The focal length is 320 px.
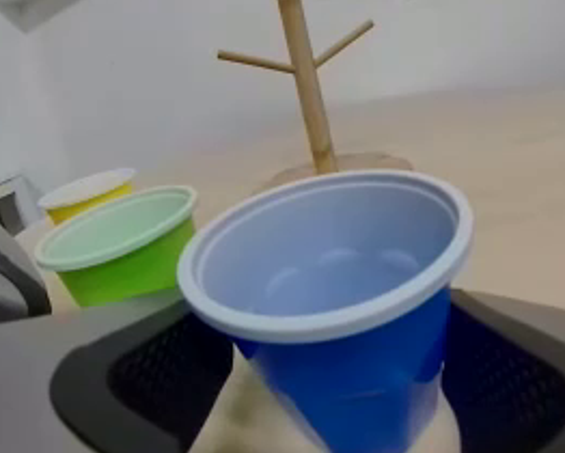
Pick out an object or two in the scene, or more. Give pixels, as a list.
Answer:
- blue cup (341, 309)

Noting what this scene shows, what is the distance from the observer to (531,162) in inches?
9.13

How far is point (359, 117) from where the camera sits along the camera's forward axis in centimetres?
59.4

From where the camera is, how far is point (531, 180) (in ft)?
0.690

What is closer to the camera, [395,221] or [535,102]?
[395,221]

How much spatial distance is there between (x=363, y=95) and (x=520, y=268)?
745mm

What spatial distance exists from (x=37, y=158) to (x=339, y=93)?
130.9 centimetres

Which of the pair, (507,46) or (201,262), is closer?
(201,262)

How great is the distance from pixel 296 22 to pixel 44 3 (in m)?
1.474

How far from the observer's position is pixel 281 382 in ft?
0.298

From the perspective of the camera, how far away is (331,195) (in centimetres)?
11.3

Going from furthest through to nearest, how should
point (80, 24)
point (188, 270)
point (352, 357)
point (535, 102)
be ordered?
1. point (80, 24)
2. point (535, 102)
3. point (188, 270)
4. point (352, 357)

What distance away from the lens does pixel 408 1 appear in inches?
24.50

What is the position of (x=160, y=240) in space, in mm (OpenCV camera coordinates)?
(-47, 7, 130)

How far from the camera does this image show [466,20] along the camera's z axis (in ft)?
1.960

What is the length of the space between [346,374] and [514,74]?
2.863ft

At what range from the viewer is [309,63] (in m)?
0.256

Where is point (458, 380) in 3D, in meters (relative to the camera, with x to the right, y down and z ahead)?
(0.055, 0.055, 0.101)
